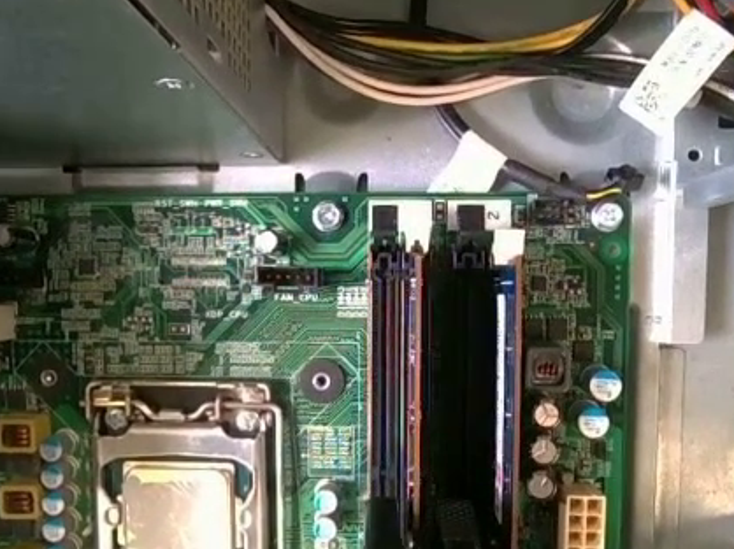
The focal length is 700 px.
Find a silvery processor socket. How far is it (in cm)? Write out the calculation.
Pixel: (185, 449)
Endpoints: (94, 499), (279, 496)
Apparent span = √((279 - 94)² + (499 - 496)²) = 185 px
Real span ≈ 4.9 cm
Distance = focal length × real span / apparent span = 700 × 4.9 / 185 = 18.5 cm
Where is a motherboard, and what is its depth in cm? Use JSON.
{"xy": [85, 406], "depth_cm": 18.7}
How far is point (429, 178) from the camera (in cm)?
18.8
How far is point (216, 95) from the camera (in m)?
0.124
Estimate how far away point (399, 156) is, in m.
0.189
